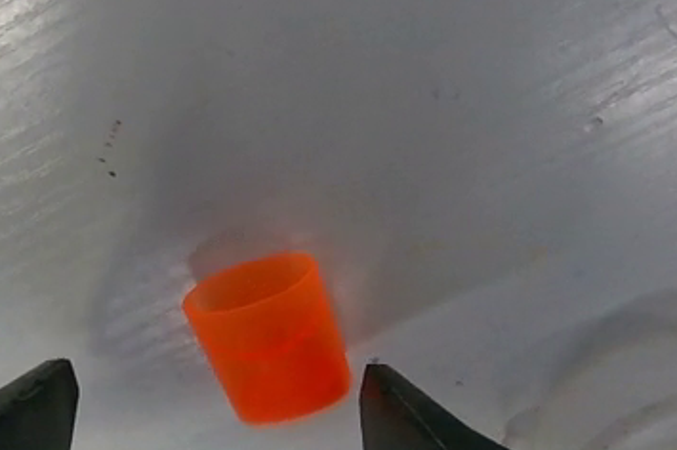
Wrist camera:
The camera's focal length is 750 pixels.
Need the left-right offset of the orange cap wrt the fingertips. Right by 0.9 cm
